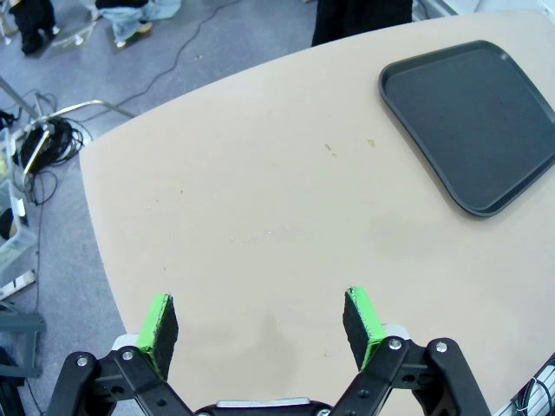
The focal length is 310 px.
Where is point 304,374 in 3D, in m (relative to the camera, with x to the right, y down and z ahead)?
(0.037, 0.177, 0.316)

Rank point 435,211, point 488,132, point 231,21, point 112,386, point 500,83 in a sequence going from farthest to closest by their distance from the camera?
point 231,21 > point 500,83 > point 488,132 > point 435,211 > point 112,386

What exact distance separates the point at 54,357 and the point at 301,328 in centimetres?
133.8

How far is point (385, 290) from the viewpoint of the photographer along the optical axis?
0.339 metres

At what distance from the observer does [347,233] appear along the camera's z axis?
0.361 meters

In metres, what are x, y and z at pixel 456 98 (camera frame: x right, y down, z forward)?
(0.289, -0.181, 0.407)

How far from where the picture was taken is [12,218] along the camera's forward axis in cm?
119.1

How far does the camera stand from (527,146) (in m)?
0.377

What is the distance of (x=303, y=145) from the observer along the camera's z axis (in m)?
0.399

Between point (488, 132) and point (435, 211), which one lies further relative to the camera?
point (488, 132)

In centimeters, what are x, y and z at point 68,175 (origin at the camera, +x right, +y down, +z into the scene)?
(-101.0, -19.6, 133.4)

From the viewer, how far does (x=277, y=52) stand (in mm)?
1558

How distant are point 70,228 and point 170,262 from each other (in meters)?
1.196

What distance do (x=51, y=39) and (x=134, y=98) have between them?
1.308 m

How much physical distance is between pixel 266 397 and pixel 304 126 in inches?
13.37

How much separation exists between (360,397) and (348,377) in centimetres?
27.8

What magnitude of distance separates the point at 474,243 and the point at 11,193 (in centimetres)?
170.8

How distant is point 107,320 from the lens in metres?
1.118

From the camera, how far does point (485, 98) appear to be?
0.406 metres

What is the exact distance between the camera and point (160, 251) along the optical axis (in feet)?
1.203

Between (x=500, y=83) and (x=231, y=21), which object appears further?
(x=231, y=21)

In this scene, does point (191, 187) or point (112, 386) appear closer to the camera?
point (112, 386)

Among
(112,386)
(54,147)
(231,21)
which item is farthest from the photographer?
(231,21)
